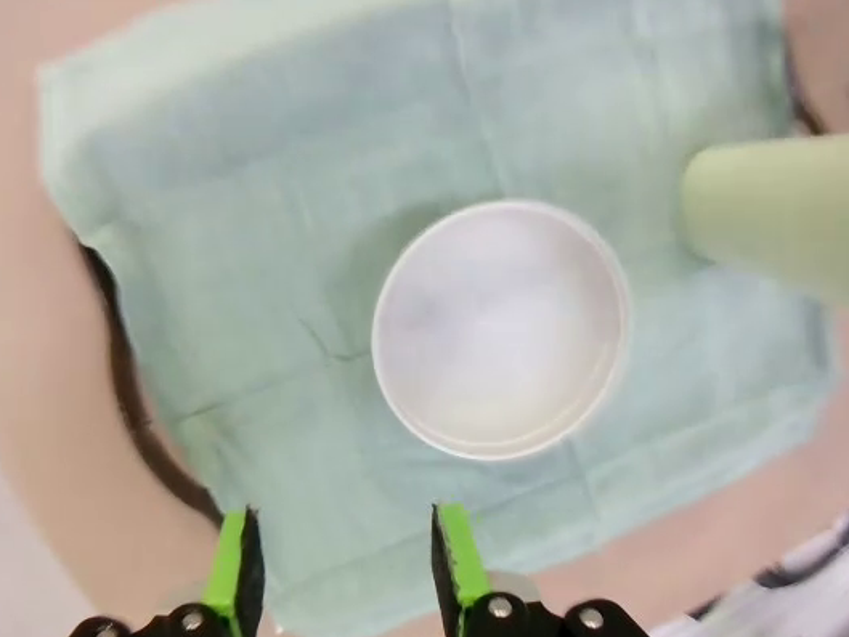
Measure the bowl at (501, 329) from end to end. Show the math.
Actual size ≈ 12.3 cm
Endpoints: (500, 201), (500, 461)
Size in the image = 461 - 201 = 260 px
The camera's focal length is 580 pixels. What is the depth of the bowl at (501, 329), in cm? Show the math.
Depth = focal length × actual size / size in the image = 580 × 12.3 / 260 = 27.4 cm
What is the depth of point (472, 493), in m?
0.320
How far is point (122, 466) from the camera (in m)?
0.302
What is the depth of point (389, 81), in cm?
24.3
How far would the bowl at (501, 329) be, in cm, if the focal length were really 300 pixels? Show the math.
Depth = focal length × actual size / size in the image = 300 × 12.3 / 260 = 14.2 cm
